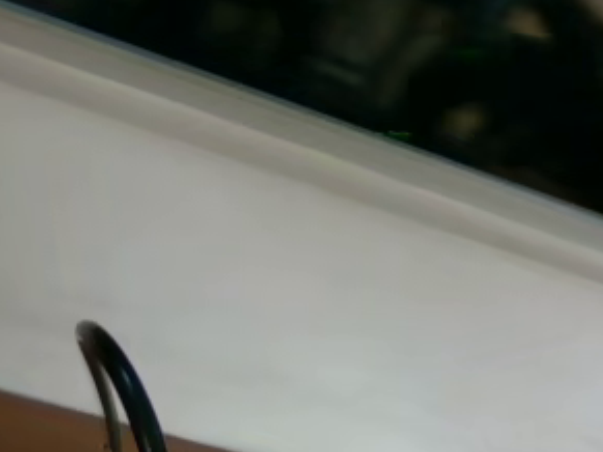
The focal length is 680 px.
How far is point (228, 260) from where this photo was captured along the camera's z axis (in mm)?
563

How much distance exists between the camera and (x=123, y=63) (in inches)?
18.63

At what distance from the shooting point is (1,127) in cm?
47.2

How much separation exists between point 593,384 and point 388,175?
321 mm

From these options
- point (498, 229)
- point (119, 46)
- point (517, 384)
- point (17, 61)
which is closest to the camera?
point (17, 61)

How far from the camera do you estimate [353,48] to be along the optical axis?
219.1cm

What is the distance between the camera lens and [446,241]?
0.563 meters

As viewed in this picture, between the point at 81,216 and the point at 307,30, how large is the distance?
1.734 m

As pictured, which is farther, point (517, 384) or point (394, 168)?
point (517, 384)

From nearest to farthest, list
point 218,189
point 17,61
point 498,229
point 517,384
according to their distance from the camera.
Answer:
point 17,61 < point 218,189 < point 498,229 < point 517,384

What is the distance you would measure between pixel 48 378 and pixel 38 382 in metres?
0.015

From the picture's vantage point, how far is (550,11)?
231.7 cm

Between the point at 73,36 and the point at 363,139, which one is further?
the point at 363,139

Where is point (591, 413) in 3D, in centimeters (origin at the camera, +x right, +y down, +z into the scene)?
(28.3, 18.8, 71.4)

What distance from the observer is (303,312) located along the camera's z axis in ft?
1.988

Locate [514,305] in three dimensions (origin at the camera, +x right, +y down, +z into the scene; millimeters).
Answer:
(178, 70, 612)

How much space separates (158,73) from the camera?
482 millimetres

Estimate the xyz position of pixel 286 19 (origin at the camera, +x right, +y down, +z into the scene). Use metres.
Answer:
(-0.054, -0.625, 2.122)

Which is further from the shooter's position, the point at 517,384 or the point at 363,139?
the point at 517,384

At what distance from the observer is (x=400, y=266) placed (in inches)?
22.74

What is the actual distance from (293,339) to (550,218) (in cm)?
23.5

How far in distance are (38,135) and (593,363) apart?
0.531 m

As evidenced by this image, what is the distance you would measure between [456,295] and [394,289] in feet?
0.175
